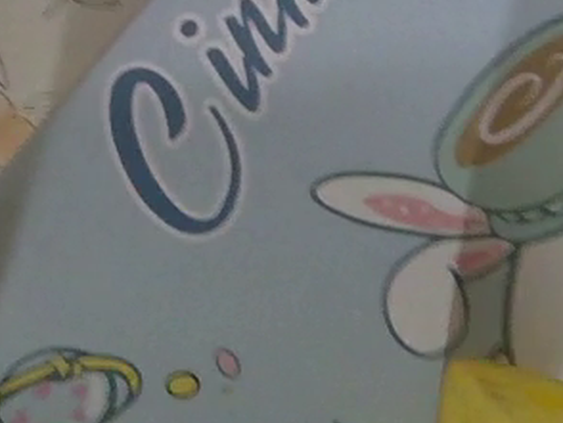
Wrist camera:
**What's farther from the viewpoint: pixel 43,397 or pixel 46,52?**
pixel 46,52

**What's farther from the viewpoint: pixel 560,402 or pixel 48,56?**
pixel 48,56

**What's farther from the viewpoint: pixel 14,127 or pixel 29,251?**
pixel 14,127

**What is the true 3D distance from pixel 14,127 to pixel 46,52, in mm?**
19 mm

**What's the distance to pixel 41,301 from the camera position, in mm?**
93 mm

**If you stretched a string from pixel 43,397 straight to pixel 41,301, how long would it be, in mm?**
12 mm

